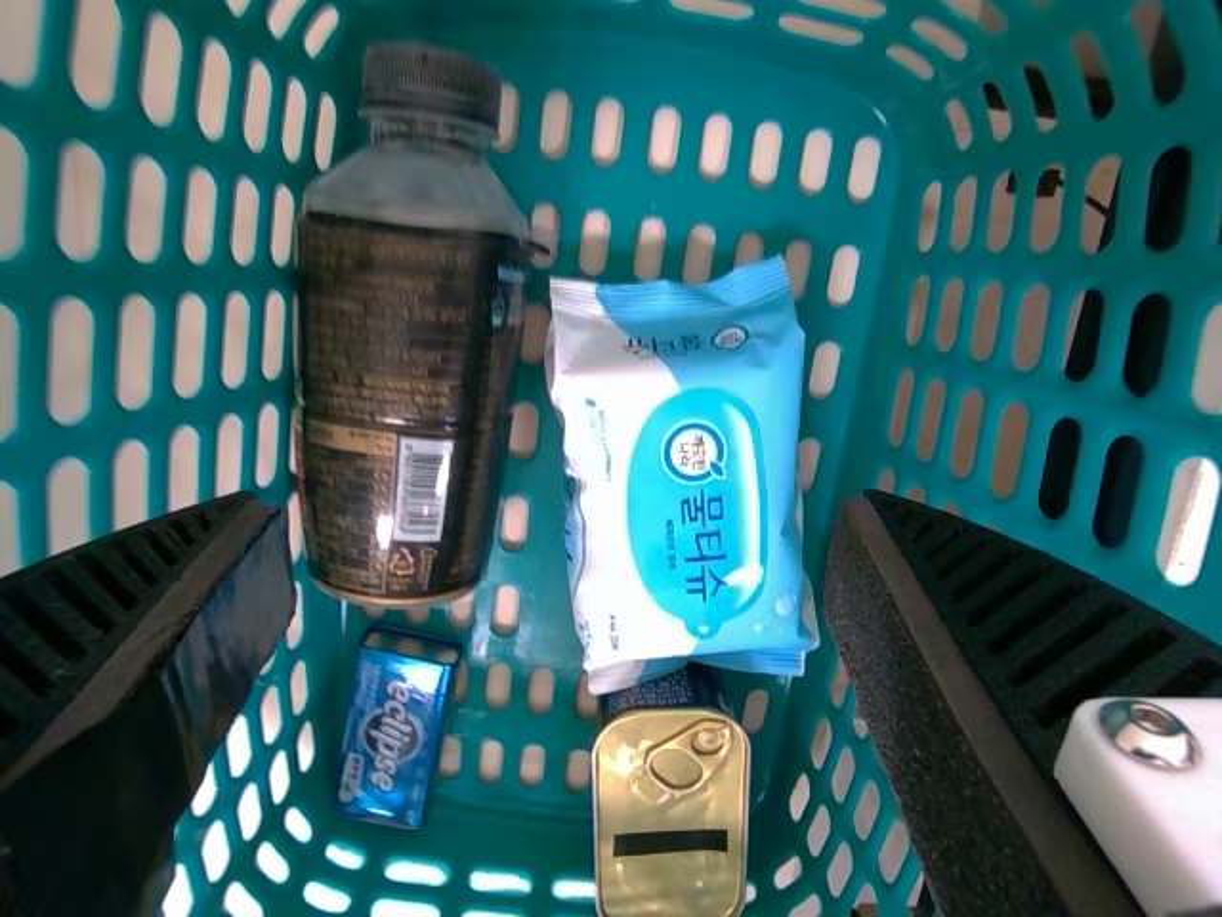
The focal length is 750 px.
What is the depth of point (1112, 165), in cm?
17.2
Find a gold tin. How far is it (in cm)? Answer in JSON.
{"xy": [671, 812], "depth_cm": 27.2}
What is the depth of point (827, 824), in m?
0.278
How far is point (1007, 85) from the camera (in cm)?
20.2
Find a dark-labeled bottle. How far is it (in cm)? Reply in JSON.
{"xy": [405, 365], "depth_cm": 20.9}
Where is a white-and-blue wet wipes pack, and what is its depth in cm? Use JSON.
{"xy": [688, 478], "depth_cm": 23.6}
